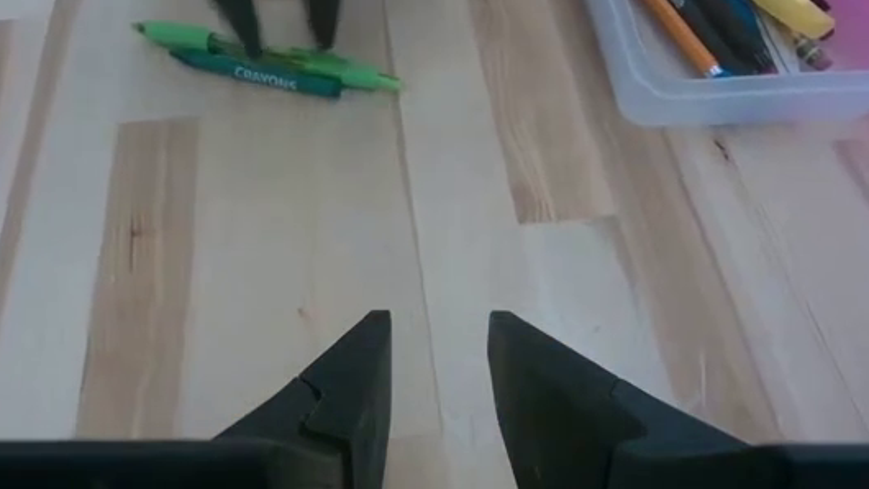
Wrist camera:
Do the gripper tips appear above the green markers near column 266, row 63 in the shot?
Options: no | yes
no
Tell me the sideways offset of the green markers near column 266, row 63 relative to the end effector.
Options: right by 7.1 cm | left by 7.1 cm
left by 7.1 cm
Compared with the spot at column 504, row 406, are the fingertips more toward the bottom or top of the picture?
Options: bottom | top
top
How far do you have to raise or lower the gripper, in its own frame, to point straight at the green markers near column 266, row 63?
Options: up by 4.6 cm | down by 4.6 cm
up by 4.6 cm
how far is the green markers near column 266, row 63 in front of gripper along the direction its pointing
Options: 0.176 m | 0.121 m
0.176 m
